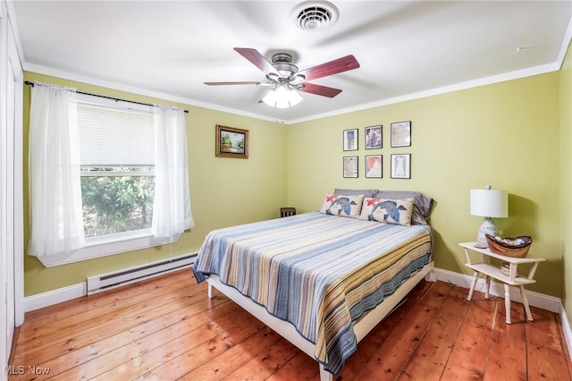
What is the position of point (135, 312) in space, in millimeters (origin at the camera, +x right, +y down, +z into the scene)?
(-1437, 1164, 2342)

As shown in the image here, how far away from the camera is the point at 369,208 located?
3.22 meters

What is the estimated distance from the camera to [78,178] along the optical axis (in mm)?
2525

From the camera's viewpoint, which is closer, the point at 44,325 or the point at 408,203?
the point at 44,325

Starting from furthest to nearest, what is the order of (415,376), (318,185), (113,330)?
1. (318,185)
2. (113,330)
3. (415,376)

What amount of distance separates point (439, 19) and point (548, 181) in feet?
6.40

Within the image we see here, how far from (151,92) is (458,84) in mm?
3671

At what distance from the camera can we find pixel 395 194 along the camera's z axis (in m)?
3.28

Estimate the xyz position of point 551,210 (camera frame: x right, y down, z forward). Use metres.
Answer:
(2.54, 0.19, 2.34)

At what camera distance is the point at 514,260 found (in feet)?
6.93

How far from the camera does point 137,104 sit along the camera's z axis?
294 centimetres

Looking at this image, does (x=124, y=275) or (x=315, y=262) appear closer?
(x=315, y=262)

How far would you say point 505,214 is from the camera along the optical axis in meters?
2.32

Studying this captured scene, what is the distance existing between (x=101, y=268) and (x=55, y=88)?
1918 mm

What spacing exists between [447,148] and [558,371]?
85.3 inches

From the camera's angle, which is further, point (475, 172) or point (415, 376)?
point (475, 172)

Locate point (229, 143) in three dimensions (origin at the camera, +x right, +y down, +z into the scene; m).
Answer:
(-0.89, -0.74, 3.86)

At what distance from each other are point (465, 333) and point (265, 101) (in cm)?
264

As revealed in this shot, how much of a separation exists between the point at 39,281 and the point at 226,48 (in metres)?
2.85

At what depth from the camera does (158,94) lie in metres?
3.12

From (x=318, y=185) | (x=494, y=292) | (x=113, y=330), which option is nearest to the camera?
(x=113, y=330)

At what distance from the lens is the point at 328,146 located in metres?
4.12

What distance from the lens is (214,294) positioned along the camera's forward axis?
2697 millimetres
